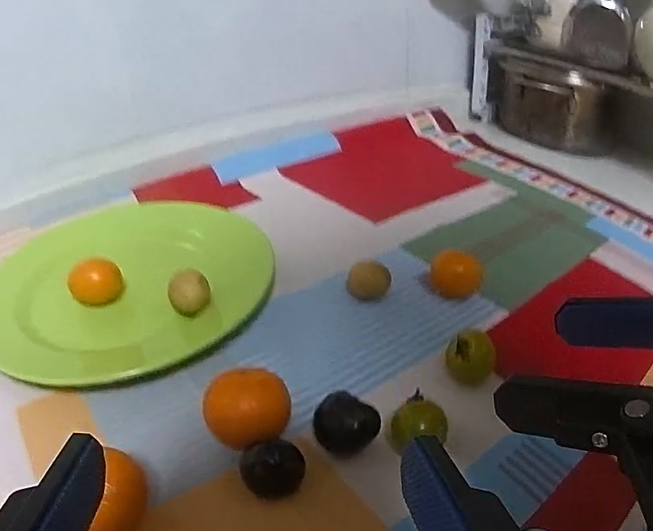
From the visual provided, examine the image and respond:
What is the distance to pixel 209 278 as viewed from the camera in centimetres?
33.6

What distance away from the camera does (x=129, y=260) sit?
1.176ft

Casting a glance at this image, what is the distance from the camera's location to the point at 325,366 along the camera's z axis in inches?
10.75

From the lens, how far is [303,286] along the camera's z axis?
34.2 centimetres

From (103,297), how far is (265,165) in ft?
0.849

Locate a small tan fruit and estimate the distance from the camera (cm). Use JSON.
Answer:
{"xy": [188, 290], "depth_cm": 29.0}

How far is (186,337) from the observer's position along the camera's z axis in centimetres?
27.2

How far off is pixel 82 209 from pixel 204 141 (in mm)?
144

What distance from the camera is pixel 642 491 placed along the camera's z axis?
0.084m

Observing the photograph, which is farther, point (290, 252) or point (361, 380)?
point (290, 252)

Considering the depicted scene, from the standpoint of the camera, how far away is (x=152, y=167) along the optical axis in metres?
0.458

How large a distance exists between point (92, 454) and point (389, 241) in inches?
12.73

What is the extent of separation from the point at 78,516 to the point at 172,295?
0.216 meters

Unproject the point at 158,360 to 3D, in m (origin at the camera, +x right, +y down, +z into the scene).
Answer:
(-0.089, 0.050, 0.251)

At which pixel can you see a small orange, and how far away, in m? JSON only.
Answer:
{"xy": [455, 273], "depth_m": 0.319}

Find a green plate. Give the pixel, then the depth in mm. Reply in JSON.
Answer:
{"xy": [32, 346], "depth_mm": 263}

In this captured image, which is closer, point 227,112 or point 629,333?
point 629,333

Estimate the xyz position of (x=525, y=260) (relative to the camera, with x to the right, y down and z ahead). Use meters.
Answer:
(0.160, -0.007, 0.377)

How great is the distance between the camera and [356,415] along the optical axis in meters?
0.213

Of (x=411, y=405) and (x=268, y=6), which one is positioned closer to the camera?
(x=411, y=405)
